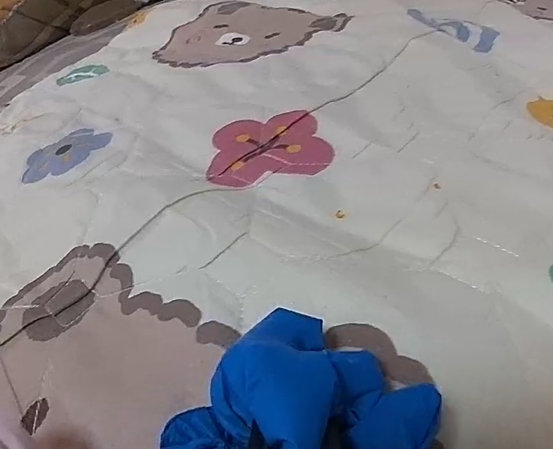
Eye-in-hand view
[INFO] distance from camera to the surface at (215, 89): 36.2 cm
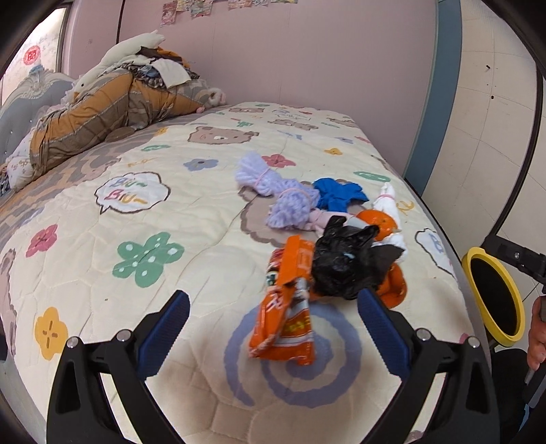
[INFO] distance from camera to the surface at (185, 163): 42.6 cm
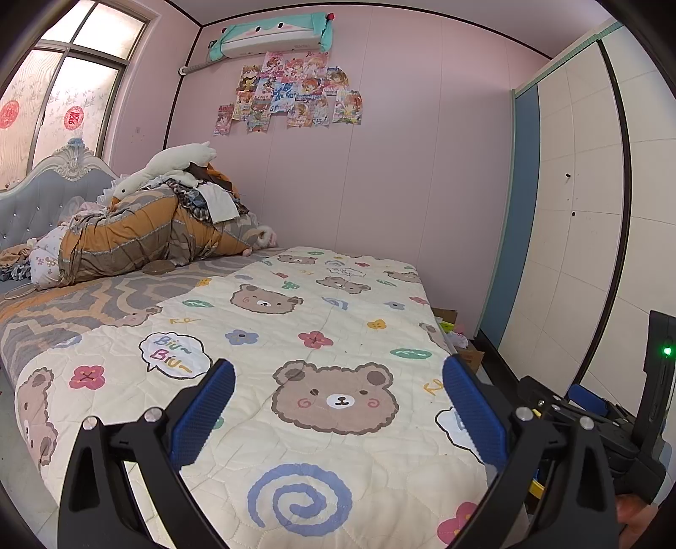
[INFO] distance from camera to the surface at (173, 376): 37.7 cm
